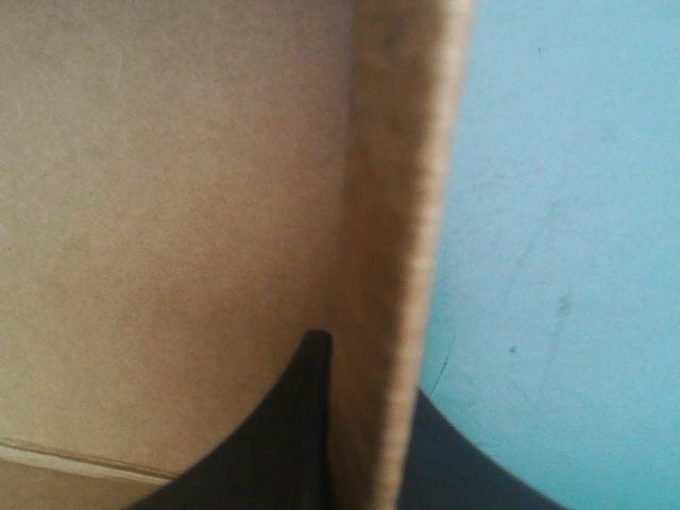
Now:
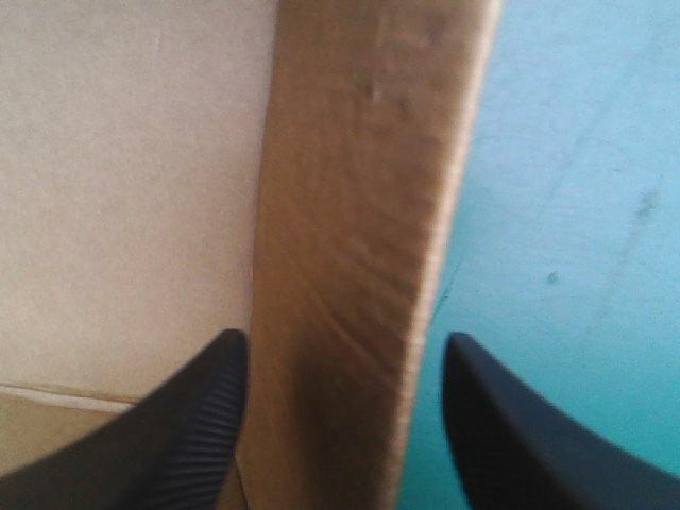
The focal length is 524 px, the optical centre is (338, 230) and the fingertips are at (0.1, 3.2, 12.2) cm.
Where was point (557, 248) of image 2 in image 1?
[513, 331]
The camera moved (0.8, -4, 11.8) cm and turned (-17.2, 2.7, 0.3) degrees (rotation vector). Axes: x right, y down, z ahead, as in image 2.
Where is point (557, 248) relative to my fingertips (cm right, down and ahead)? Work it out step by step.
In image 1: (513, 331)
Lens distortion: small
With the camera's turn undone = (513, 331) rotated by (17.2, -2.7, -0.3) degrees = (484, 171)
Shift in y = 171 - 248 = -77 px
Pixels from centre = 171 - 230 = -59 px
Depth = (focal length * move down - pixels from centre * move ahead) / shift = (524 * (-4) - (-59) * 11.8) / (-77) = (-2096 - (-696.2)) / (-77) = -1399.8 / (-77) = 18.2 cm
Right of the camera = (x - centre x) * depth / focal length = (557 - 338) * 18.2 / 524 = 7.6 cm
Down from the camera = (y - centre y) * depth / focal length = (248 - 230) * 18.2 / 524 = 0.6 cm
From the fingertips = (right, down, depth) - fingertips = (7.6, 0.6, 18.2) - (0.1, 3.2, 12.2) = (7.5, -2.6, 6.0) cm
Would closing now pinch that exact spot? no
